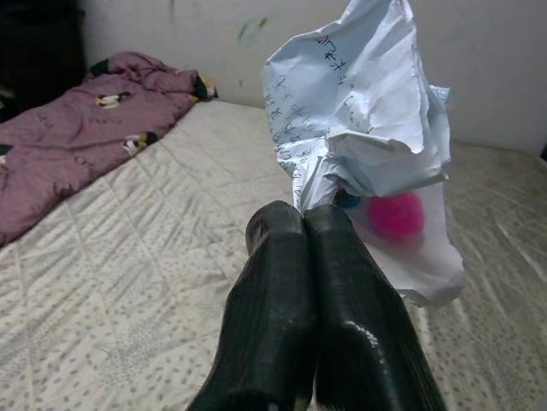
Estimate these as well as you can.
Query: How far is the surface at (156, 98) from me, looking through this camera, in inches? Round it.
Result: About 47in from the camera.
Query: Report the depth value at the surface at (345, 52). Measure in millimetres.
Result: 131mm.
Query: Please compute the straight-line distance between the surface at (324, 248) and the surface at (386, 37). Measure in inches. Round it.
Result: The distance is about 3in.
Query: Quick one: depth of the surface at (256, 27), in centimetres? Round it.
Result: 123cm.
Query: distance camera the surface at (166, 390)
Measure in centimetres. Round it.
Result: About 43cm from the camera.
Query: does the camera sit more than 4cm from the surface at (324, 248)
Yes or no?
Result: Yes.
